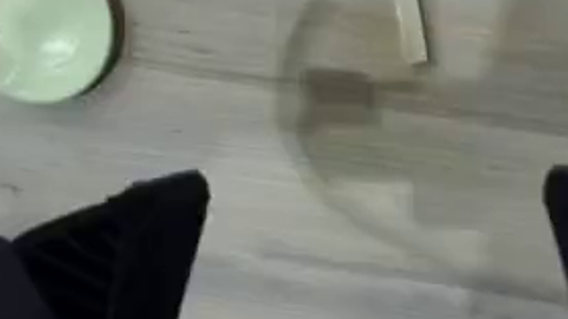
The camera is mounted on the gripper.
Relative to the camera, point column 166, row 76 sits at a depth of 386 mm.
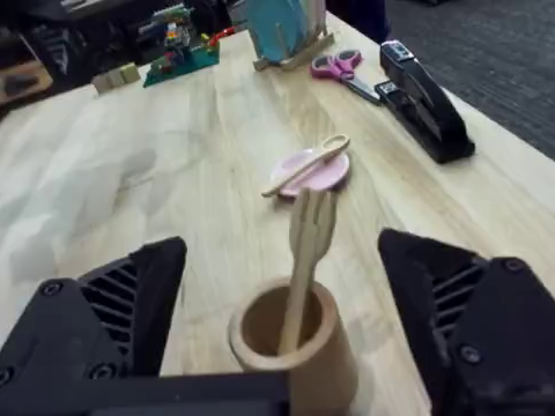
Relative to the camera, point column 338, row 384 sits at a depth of 222 mm.
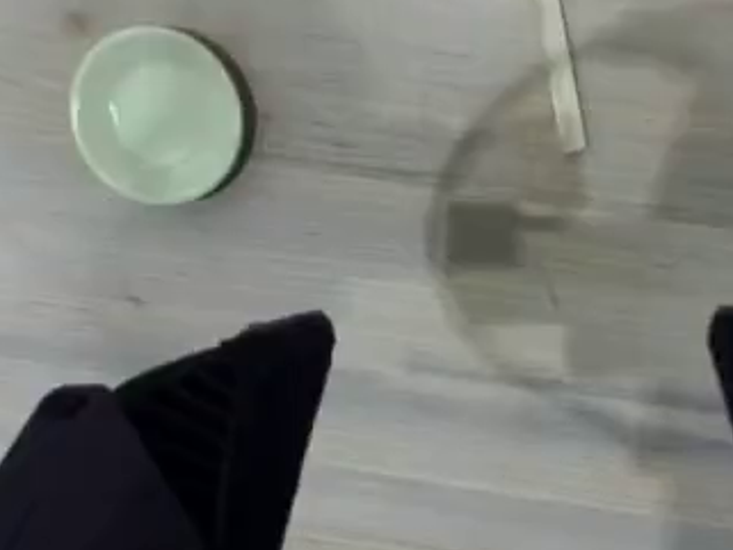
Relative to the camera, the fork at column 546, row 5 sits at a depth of 350 mm.
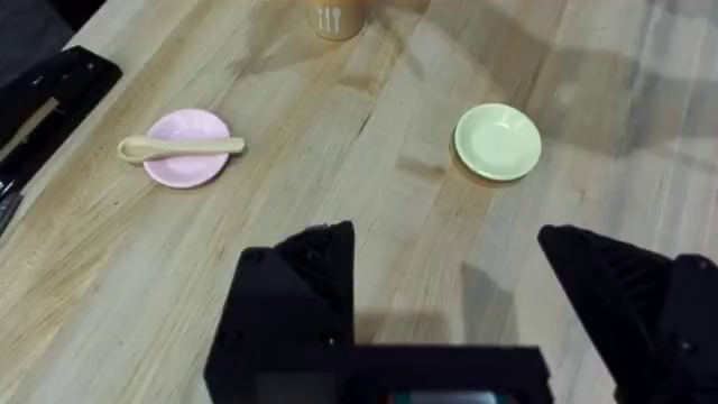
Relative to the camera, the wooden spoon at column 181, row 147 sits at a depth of 365 mm.
